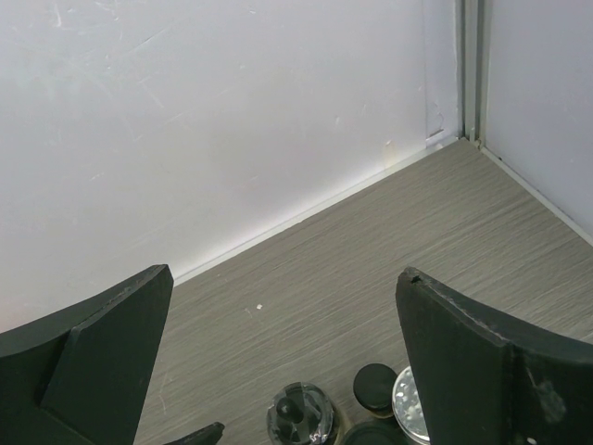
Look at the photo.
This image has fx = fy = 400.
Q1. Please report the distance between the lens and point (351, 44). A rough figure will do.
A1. The camera sees point (351, 44) at a depth of 49 cm.

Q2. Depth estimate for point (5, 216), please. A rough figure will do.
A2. Point (5, 216) is at a depth of 49 cm.

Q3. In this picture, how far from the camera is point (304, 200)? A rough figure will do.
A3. Seen from the camera, point (304, 200) lies at a depth of 64 cm.

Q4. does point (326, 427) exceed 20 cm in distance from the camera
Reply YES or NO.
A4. YES.

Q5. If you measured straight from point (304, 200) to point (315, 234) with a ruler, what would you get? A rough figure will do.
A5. Point (315, 234) lies at a distance from point (304, 200) of about 6 cm.

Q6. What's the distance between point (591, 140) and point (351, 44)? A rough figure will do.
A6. Point (591, 140) and point (351, 44) sit about 29 cm from each other.

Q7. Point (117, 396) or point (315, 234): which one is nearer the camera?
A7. For point (117, 396) versus point (315, 234), closer to the camera is point (117, 396).

